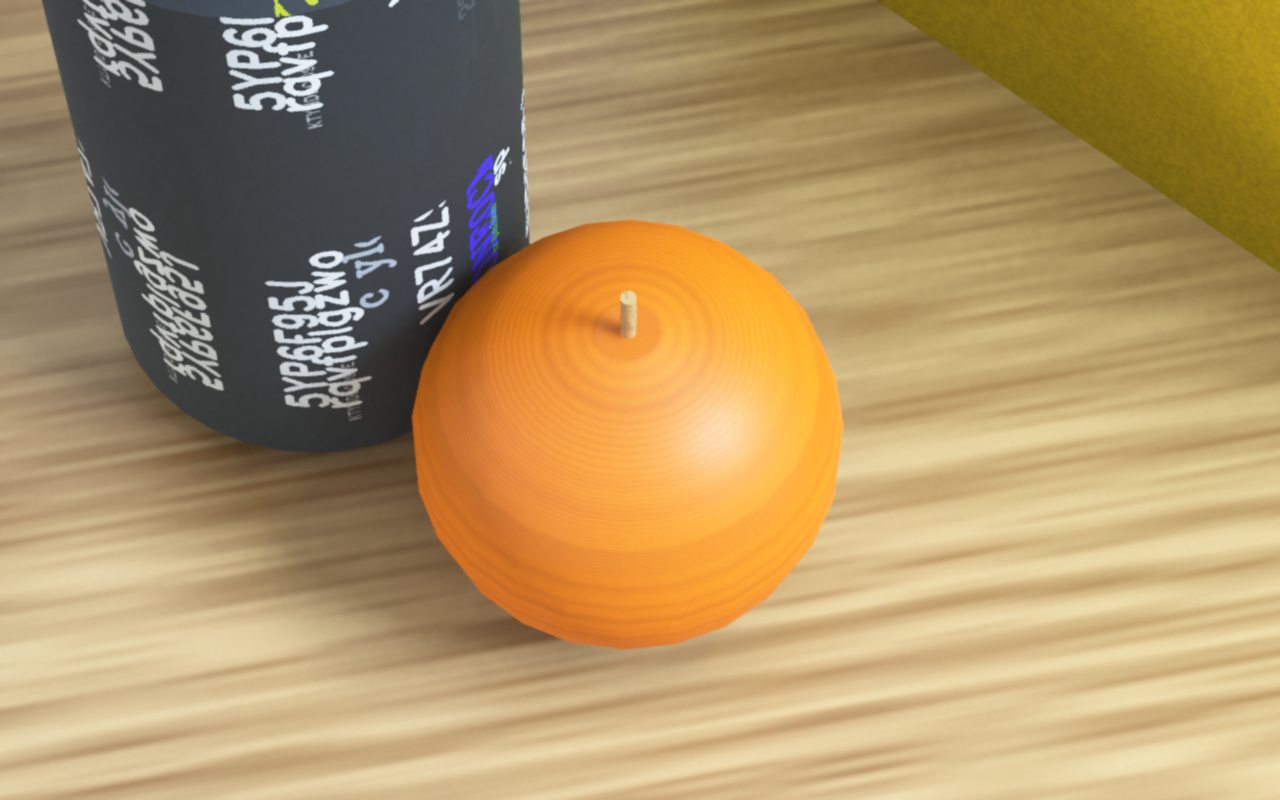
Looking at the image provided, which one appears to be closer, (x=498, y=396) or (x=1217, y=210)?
(x=498, y=396)

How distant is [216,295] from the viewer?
1.762ft

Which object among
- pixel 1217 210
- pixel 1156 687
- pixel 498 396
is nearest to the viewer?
pixel 498 396

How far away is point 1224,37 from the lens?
56.7 centimetres

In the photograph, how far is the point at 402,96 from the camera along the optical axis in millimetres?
497

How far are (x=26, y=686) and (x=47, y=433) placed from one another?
4.9cm

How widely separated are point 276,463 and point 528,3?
4.28 inches

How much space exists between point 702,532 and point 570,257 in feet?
0.164

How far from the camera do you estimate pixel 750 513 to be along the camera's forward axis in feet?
1.717

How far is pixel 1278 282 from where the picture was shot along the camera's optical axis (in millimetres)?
604

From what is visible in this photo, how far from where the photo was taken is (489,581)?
0.536 m

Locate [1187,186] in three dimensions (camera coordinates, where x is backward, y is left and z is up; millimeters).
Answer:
(-606, -100, 39)

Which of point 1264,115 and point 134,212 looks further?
point 1264,115

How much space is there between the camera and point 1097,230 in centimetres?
60.9

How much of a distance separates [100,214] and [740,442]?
0.114 meters

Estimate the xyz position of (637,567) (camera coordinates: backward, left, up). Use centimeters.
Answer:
(-52.1, 0.0, -2.6)

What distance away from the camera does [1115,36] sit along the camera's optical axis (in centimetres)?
58.9

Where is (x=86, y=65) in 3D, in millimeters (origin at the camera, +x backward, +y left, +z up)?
(-499, 83, 50)

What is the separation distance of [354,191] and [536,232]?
10.0 cm

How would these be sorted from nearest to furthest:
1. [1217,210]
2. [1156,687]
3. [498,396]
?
[498,396] < [1156,687] < [1217,210]

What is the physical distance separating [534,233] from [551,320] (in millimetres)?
86

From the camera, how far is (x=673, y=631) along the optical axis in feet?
1.758
